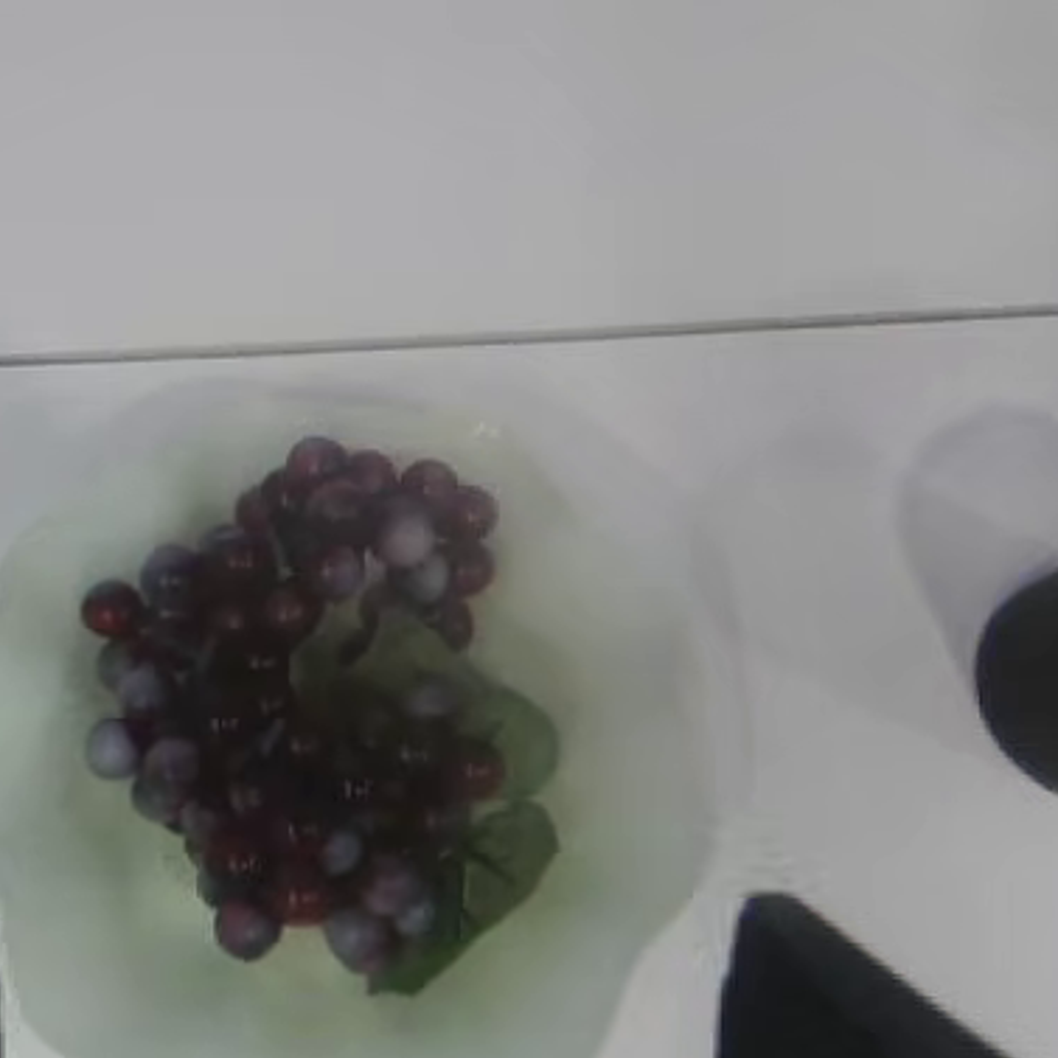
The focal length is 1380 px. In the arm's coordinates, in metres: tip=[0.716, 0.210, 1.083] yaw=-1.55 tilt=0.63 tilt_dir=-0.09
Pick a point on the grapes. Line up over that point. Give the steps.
Grapes: at (293, 745)
Where the gripper would land: (263, 991)
Offset right in the image ≈ 0.006 m
Offset up in the image ≈ 0.068 m
Image right, in the arm's axes = (cos(yaw), sin(yaw)) = (cos(-1.55), sin(-1.55)) = (0.021, -1.000)
Image up, in the arm's axes = (-sin(yaw), cos(yaw)) = (1.000, 0.021)
Move = offset right · image right + offset up · image up = 0.006 · (0.021, -1.000) + 0.068 · (1.000, 0.021) = (0.068, -0.005) m
Target = tip + move = (0.716, 0.210) + (0.068, -0.005) = (0.784, 0.205) m
Distance to move = √(0.068² + (-0.005)²) = 0.068 m
Lined up to begin with (within 0.02 m)? 0.068 ≥ 0.02, so no
